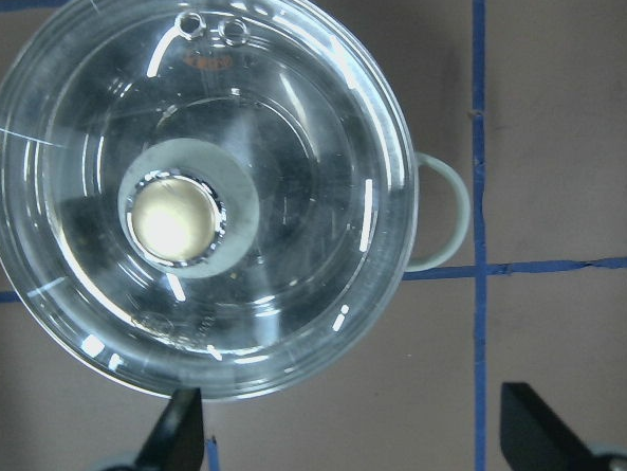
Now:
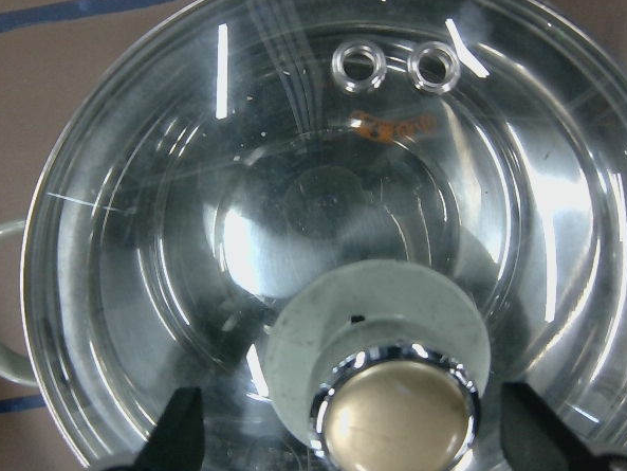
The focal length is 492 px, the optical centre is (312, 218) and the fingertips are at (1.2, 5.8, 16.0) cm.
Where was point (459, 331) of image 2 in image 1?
[238, 189]
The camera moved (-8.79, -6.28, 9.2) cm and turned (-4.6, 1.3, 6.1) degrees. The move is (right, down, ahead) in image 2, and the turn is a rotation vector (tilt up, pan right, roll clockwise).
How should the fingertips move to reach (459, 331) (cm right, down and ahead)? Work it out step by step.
Match in image 1: (238, 189)
Lens distortion: small
Without the rotation = (238, 189) rotated by (4.6, -1.3, -6.1) degrees = (221, 158)
Shift in x = 221 - 459 = -238 px
Pixels from centre = 221 - 312 = -91 px
Depth = (focal length · move right - pixels from centre · move ahead) / shift = (492 · (-8.79) - (-91) · 9.2) / (-238) = (-4324.68 - (-837.2)) / (-238) = -3487.48 / (-238) = 14.7 cm
Right of the camera = (x - centre x) · depth / focal length = (459 - 312) · 14.7 / 492 = 4.4 cm
Down from the camera = (y - centre y) · depth / focal length = (331 - 218) · 14.7 / 492 = 3.4 cm
Offset = (right, down, depth) - fingertips = (4.4, 3.4, 14.7) - (1.2, 5.8, 16.0) = (3.2, -2.4, -1.3) cm
If I closed now, would that point be between the fingertips? no
